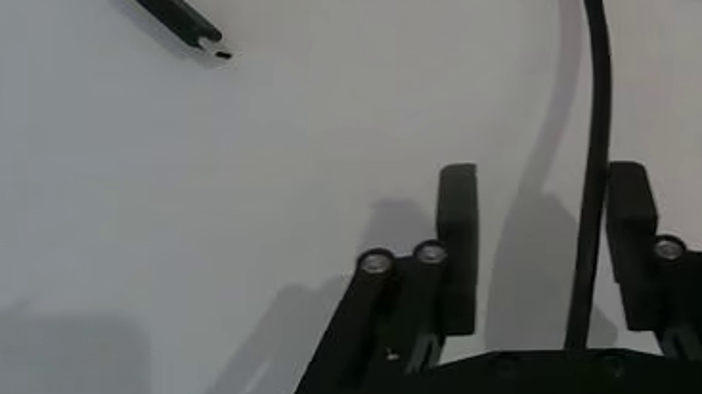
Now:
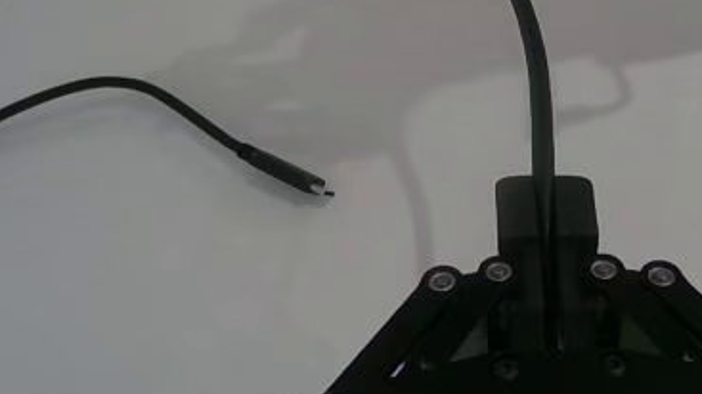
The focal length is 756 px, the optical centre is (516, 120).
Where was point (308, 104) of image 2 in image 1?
out of view
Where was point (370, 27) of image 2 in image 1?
out of view
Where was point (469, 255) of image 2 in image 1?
[395, 192]
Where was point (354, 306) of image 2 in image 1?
[224, 228]
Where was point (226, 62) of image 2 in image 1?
out of view
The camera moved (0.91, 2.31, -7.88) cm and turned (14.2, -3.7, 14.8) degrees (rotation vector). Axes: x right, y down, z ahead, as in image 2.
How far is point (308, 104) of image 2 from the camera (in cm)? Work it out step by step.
Match in image 1: out of view, so can't triangulate
Estimated depth ~ 30.0 cm
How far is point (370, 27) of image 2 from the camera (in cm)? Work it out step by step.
Match in image 1: out of view, so can't triangulate
Estimated depth ~ 32.5 cm
